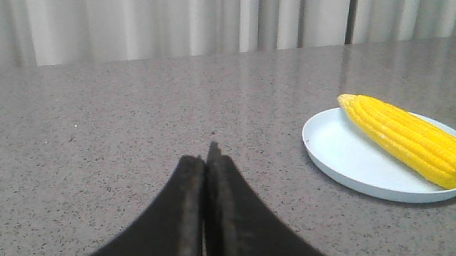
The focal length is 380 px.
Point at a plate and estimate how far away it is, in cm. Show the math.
Position in the image: (343, 152)
Opposite edges: (306, 122), (422, 202)
Apparent span = sqrt((422 - 306)^2 + (202 - 122)^2) = 141 px
Physical span ≈ 15.4 cm
Depth = focal length * physical span / apparent span = 380 * 15.4 / 141 = 41.5 cm
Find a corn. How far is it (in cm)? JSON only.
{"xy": [417, 142], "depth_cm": 39.6}
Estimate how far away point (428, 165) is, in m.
0.375
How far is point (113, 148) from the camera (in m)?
0.474
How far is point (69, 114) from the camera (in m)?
0.566
